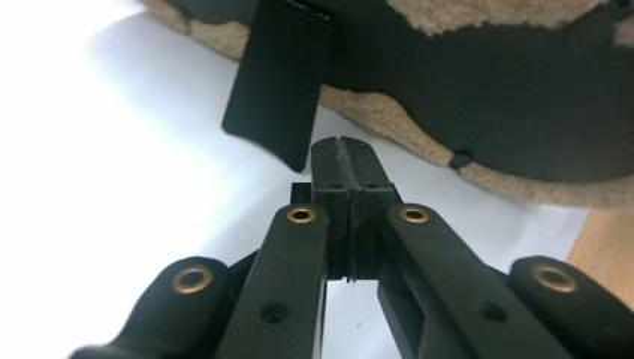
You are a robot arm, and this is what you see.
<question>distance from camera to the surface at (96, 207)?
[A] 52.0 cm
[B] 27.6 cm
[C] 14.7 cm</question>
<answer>C</answer>
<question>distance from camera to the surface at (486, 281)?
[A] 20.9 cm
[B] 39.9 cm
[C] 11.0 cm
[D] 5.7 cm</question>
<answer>D</answer>
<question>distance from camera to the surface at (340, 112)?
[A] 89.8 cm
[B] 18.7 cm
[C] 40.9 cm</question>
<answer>B</answer>
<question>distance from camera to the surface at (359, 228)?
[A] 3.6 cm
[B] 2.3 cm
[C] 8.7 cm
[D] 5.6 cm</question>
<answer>C</answer>
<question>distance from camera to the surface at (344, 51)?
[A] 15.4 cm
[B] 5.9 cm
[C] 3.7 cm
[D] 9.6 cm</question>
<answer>A</answer>
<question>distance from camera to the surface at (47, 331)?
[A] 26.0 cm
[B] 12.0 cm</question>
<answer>B</answer>
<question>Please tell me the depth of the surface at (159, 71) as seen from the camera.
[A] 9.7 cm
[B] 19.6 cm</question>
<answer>B</answer>
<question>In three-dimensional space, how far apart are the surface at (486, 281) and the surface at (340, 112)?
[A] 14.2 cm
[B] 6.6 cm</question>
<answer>A</answer>
